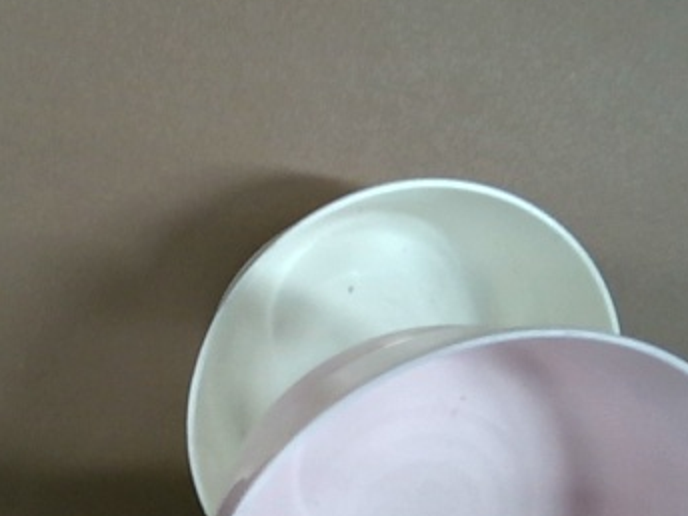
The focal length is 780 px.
1. Find a white bowl and give the pixel. (Use "absent" if it's out of view.)
[381, 273]
